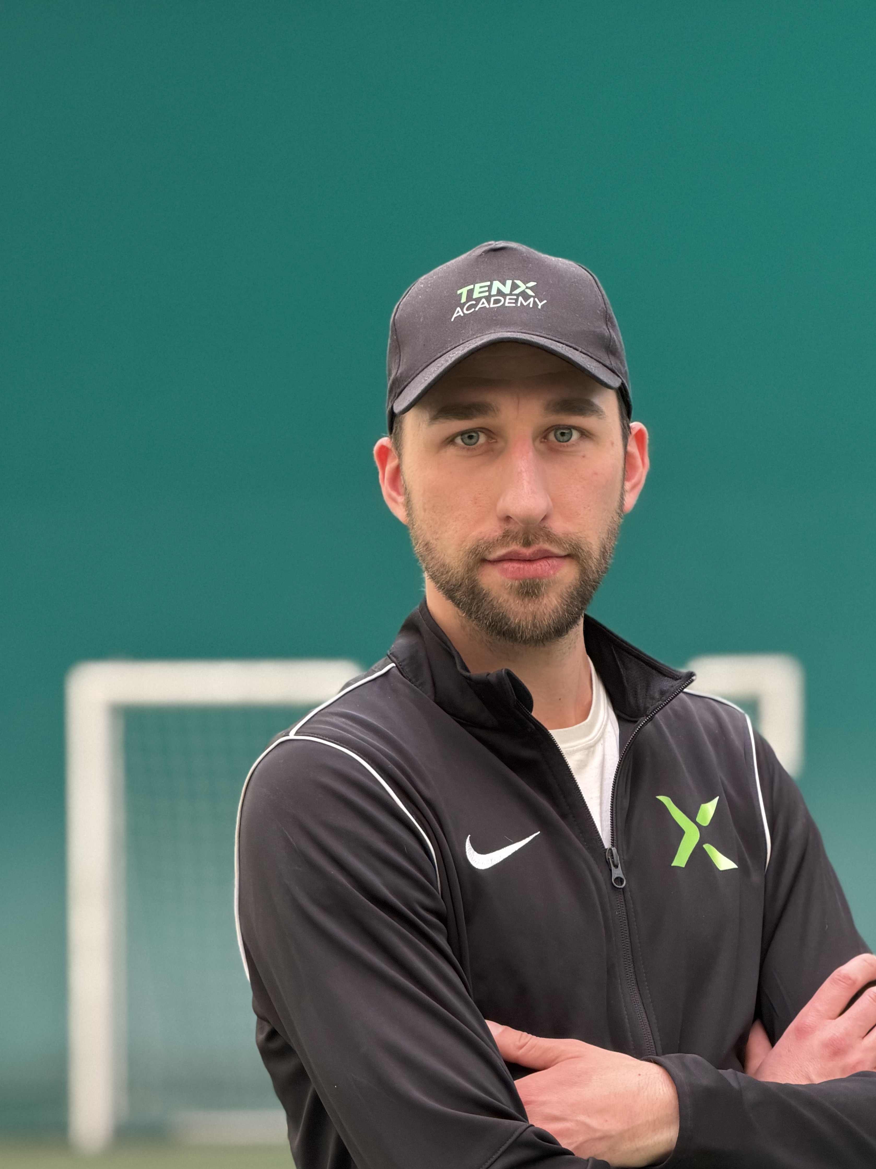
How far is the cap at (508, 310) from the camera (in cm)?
288.5
